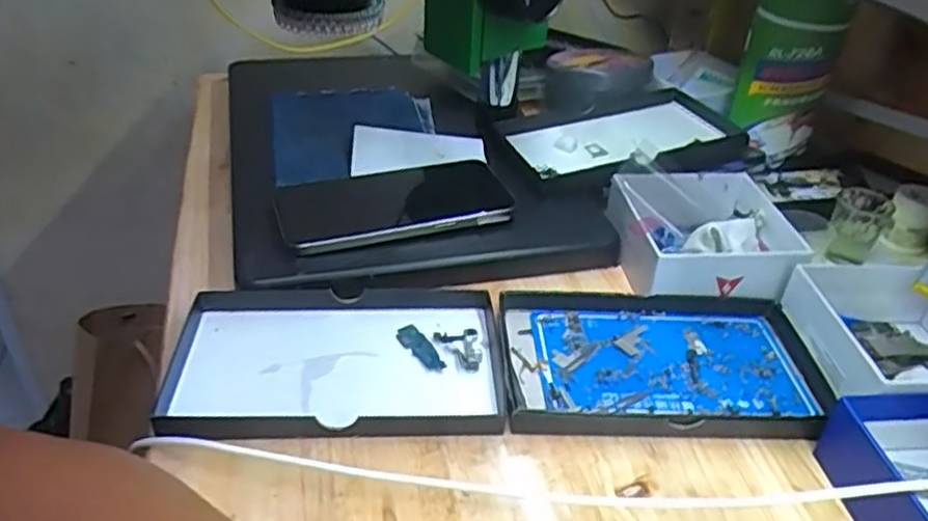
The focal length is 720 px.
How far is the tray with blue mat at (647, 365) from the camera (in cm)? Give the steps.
Edge pixels: (507, 369), (824, 376)
True size ≈ 18.2 cm
Size in the image = √((824 - 507)² + (376 - 369)²) = 317 px
Depth = focal length × true size / size in the image = 720 × 18.2 / 317 = 41.3 cm
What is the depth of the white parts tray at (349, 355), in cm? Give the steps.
Edge pixels: (166, 370), (503, 366)
True size ≈ 18.7 cm
Size in the image = √((503 - 166)² + (370 - 366)²) = 337 px
Depth = focal length × true size / size in the image = 720 × 18.7 / 337 = 40.0 cm
